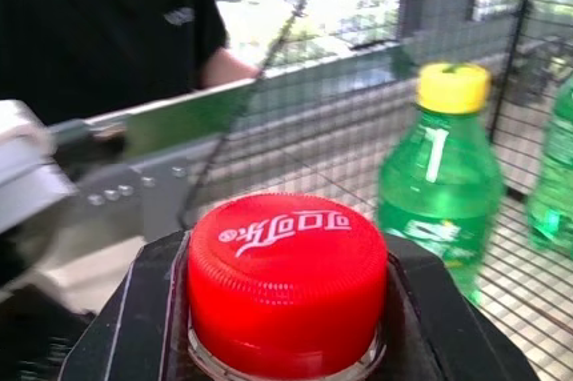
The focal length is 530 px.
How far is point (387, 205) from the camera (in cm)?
26.3
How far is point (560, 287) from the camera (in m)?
0.338
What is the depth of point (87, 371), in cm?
6.4
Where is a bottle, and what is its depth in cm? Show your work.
Pixel: (440, 175)
Edge pixels: (384, 162), (502, 189)
Size in the image = √((502 − 384)² + (189 − 162)²) = 121 px
True size ≈ 5.6 cm
Distance from the camera = focal length × true size / size in the image = 530 × 5.6 / 121 = 24.5 cm
